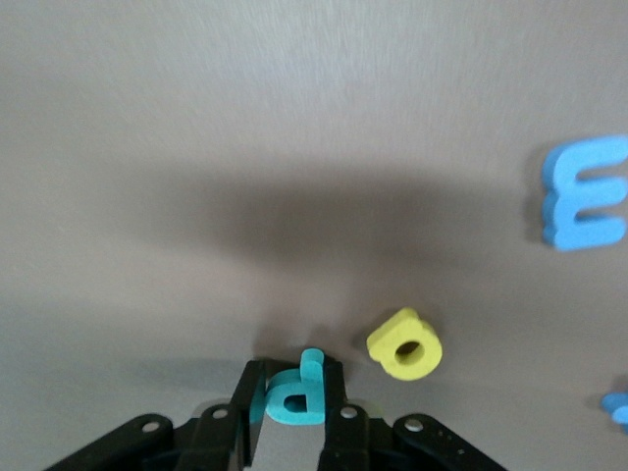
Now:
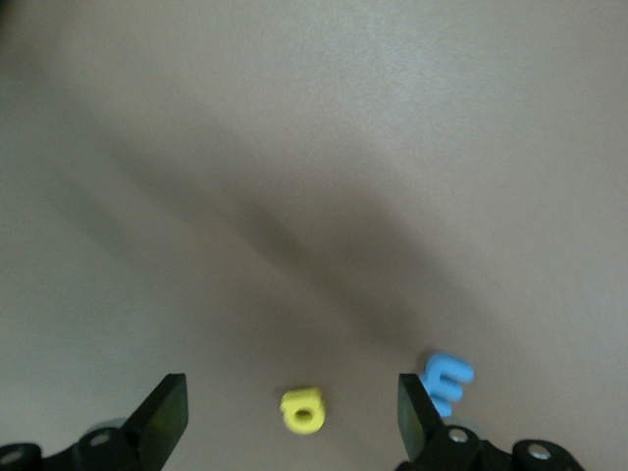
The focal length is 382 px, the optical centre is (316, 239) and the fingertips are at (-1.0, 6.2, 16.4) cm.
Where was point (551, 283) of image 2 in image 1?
out of view
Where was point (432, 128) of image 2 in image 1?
out of view
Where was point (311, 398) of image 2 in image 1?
[405, 324]
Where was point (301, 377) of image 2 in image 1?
[376, 302]
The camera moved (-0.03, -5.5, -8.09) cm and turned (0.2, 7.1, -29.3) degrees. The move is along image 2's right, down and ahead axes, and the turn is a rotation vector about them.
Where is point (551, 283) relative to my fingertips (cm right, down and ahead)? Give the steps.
Same point in image 1: out of view, so can't triangulate
Estimated depth ≈ 20.0 cm
Right of the camera ≈ 12.5 cm
Down from the camera ≈ 2.3 cm
From the fingertips = (right, down, depth) - fingertips = (12.5, 2.3, 20.0) - (-1.0, 6.2, 16.4) = (13.5, -3.9, 3.6) cm
Would the fingertips close on that exact spot? no
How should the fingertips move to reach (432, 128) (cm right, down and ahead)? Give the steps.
Same point in image 1: out of view, so can't triangulate
Estimated depth ≈ 18.5 cm
Right of the camera = (x - centre x) · depth / focal length = (432 - 316) · 18.5 / 382 = 5.6 cm
Down from the camera = (y - centre y) · depth / focal length = (128 - 239) · 18.5 / 382 = -5.4 cm
From the fingertips = (right, down, depth) - fingertips = (5.6, -5.4, 18.5) - (-1.0, 6.2, 16.4) = (6.6, -11.6, 2.1) cm
Would the fingertips close on that exact spot? no
